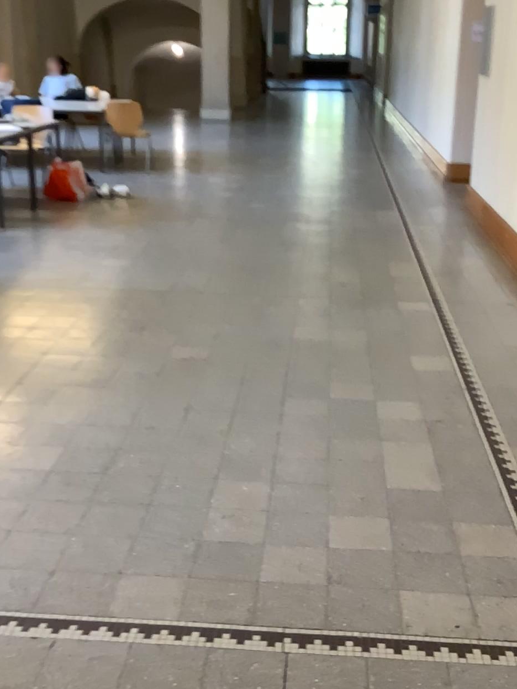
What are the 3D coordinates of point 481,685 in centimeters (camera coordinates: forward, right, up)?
(220, 54, -83)

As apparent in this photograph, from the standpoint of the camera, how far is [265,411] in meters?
3.76

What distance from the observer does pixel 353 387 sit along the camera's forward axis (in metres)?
4.02

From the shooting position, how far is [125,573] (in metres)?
2.63

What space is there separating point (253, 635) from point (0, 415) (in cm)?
172

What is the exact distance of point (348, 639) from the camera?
2354 mm

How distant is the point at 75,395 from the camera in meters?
3.87

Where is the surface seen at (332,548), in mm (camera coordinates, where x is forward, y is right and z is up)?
(2777, 229, -629)

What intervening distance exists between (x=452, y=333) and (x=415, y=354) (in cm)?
39

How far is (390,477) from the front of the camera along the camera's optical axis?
127 inches

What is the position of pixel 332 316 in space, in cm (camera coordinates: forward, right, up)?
(493, 41, 16)

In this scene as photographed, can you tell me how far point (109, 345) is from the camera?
446cm

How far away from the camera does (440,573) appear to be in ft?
8.70

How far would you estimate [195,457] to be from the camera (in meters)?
3.36
